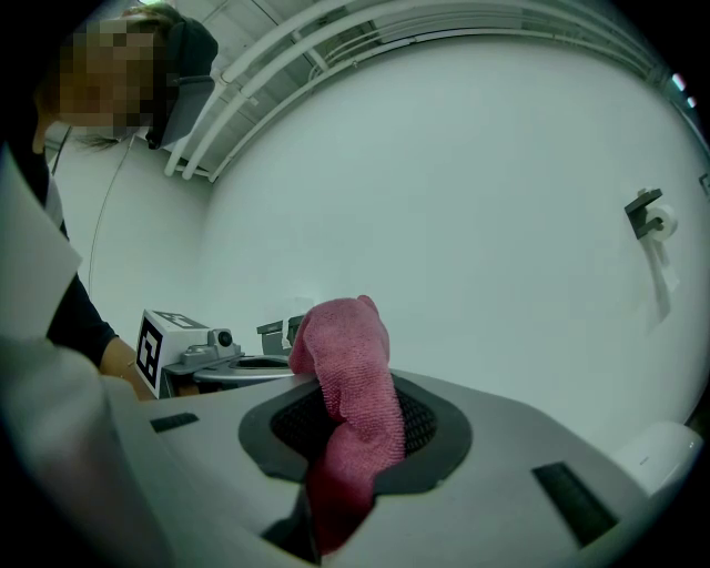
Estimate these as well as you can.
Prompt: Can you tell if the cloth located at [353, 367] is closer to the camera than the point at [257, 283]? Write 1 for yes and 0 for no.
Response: 1

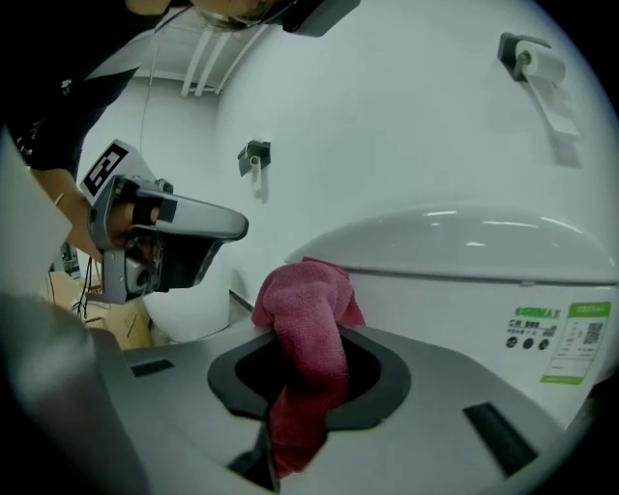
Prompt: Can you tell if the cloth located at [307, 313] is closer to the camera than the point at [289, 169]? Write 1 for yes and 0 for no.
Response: 1

